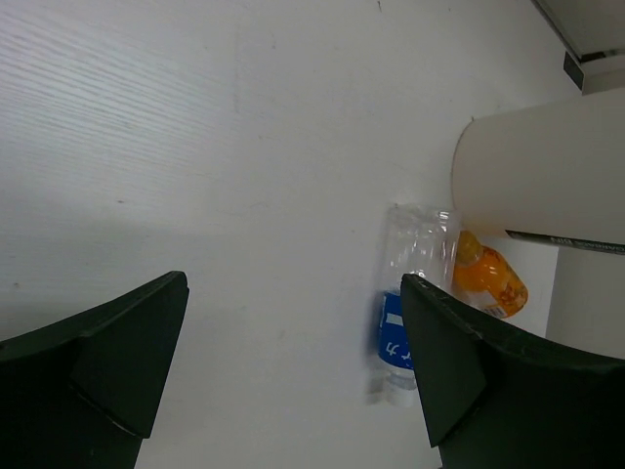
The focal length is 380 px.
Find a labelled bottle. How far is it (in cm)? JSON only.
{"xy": [484, 277], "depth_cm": 46.1}
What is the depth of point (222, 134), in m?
0.282
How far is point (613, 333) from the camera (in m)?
0.718
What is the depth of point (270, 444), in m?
0.341
